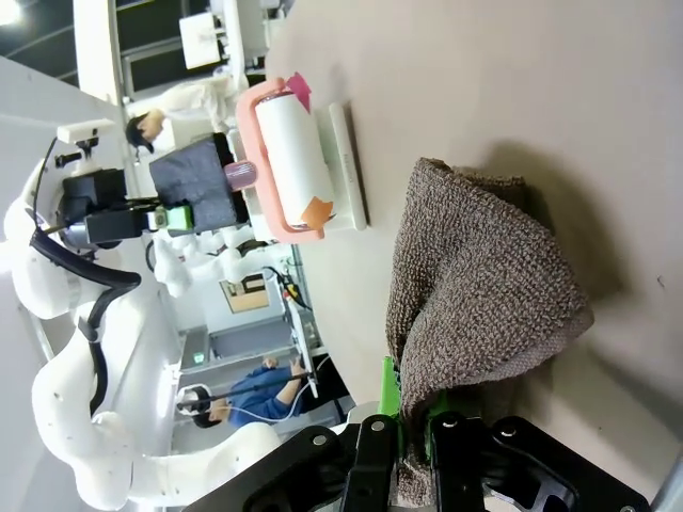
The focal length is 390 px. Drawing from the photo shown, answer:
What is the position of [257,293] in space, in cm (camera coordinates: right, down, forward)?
(-61.0, 20.3, 301.3)

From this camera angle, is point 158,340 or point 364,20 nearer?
point 364,20

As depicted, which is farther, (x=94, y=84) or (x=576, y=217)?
(x=94, y=84)

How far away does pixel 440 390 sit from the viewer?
111 millimetres

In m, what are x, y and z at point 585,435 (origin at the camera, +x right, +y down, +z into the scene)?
(0.094, 0.063, 0.116)

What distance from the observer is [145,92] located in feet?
16.229

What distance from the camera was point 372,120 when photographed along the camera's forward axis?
25.2 centimetres

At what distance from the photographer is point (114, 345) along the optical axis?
3.321 meters

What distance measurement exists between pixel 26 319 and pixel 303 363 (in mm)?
1917

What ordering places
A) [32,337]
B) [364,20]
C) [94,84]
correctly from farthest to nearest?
[94,84] > [32,337] > [364,20]

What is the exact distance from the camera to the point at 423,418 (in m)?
0.112

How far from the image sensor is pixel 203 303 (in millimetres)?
5273

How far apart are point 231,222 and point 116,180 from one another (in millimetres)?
156

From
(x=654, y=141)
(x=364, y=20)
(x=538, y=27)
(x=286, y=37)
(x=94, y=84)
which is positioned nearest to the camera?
(x=654, y=141)

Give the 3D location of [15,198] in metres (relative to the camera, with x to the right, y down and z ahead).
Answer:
(-2.282, -0.493, 2.075)

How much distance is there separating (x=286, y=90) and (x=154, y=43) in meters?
6.066

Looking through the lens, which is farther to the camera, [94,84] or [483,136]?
[94,84]

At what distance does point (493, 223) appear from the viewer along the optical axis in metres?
0.104

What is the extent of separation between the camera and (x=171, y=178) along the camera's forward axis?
0.315 m

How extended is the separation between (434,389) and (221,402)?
254.3cm

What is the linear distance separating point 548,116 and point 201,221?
0.283 meters

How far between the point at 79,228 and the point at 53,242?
30 mm

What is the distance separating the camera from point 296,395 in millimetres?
2403
